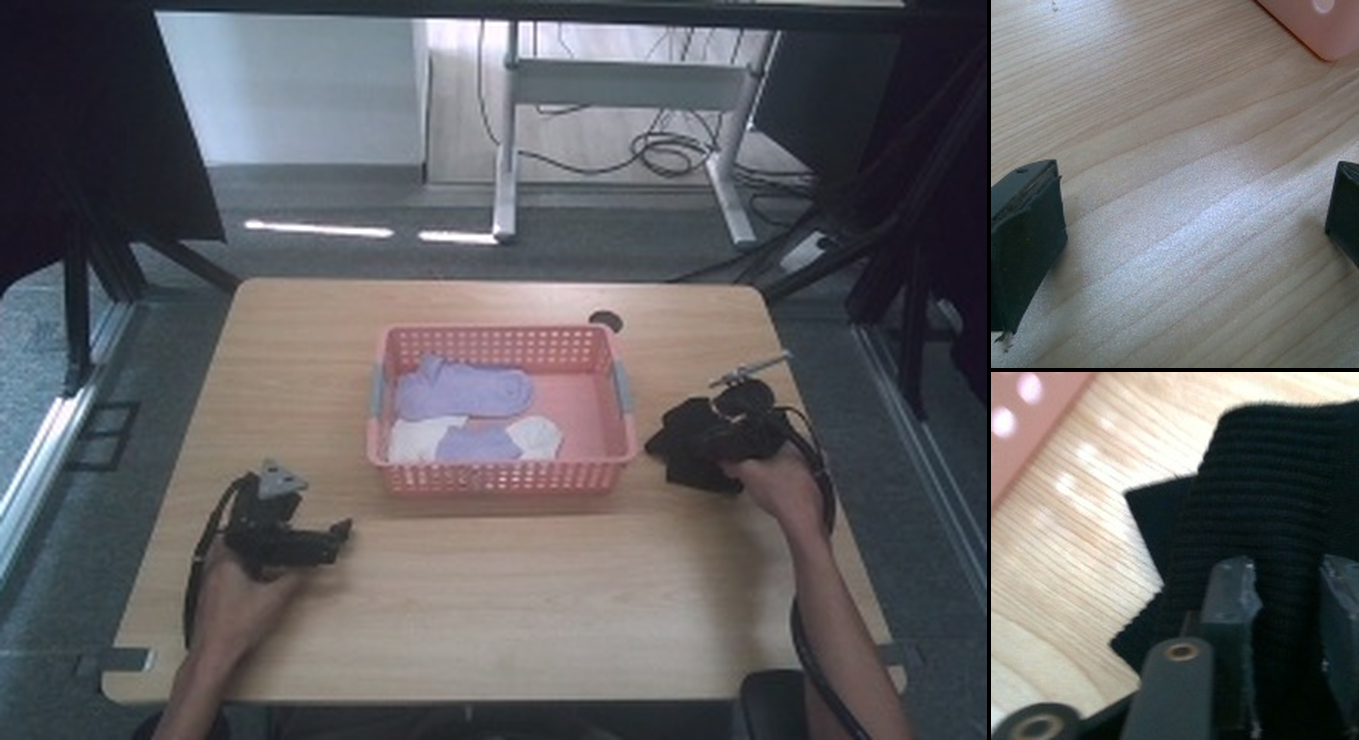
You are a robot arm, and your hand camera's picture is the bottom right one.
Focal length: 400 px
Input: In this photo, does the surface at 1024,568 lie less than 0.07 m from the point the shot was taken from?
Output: No
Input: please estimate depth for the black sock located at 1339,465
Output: 0.103 m
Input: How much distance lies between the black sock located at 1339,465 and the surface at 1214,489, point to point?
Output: 0.035 m
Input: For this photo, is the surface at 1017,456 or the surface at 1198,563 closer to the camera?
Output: The surface at 1198,563
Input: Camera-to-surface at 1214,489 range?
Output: 0.108 m
